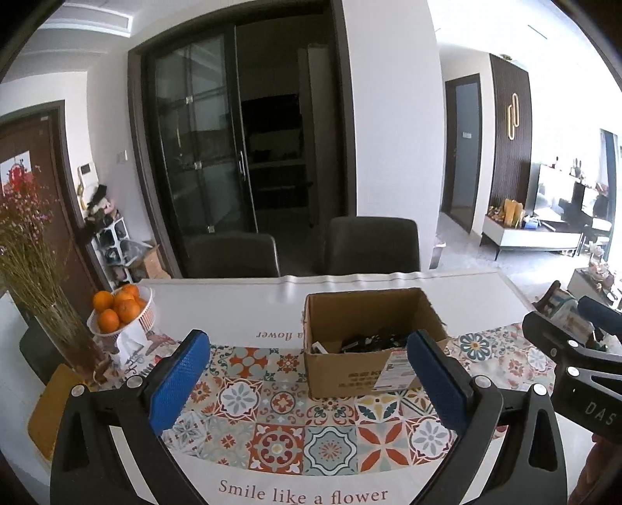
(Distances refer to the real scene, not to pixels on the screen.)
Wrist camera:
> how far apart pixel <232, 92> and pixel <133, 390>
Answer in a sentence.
I get 170.7 centimetres.
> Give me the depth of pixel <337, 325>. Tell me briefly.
50.1 centimetres, roughly.
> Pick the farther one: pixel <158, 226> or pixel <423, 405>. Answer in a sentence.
It would be pixel <158, 226>.
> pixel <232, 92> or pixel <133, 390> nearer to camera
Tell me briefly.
Going with pixel <133, 390>.
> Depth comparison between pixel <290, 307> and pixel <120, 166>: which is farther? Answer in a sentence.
Pixel <120, 166>, it's more distant.
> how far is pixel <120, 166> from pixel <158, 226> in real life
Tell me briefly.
Looks like 63.5 centimetres.
